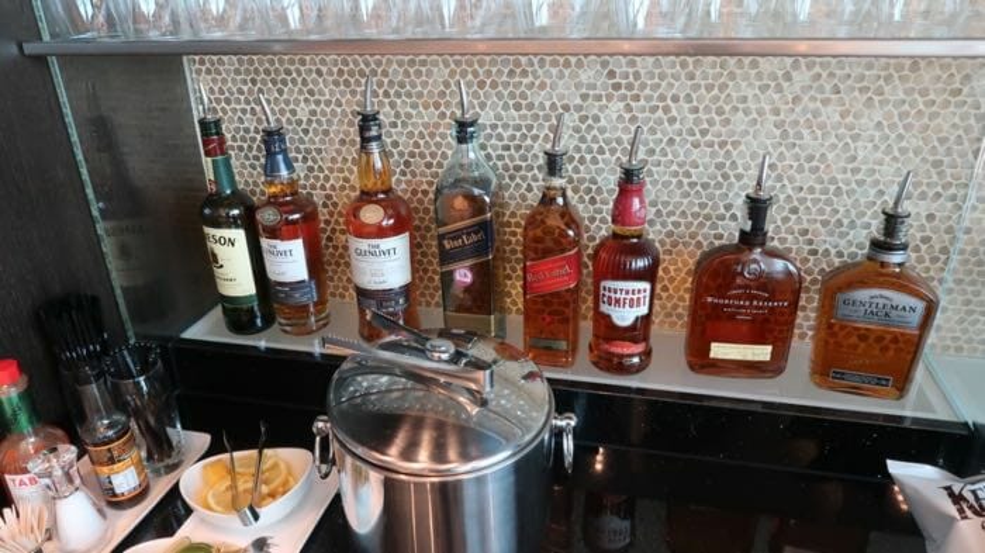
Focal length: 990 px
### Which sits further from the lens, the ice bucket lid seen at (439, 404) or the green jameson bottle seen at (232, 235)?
The green jameson bottle

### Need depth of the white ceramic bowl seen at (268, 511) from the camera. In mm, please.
About 1091 millimetres

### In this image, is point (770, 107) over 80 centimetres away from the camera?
Yes

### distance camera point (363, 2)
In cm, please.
About 103.1 centimetres

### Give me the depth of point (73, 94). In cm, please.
About 117.2 centimetres

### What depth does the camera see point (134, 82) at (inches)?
About 47.9 inches

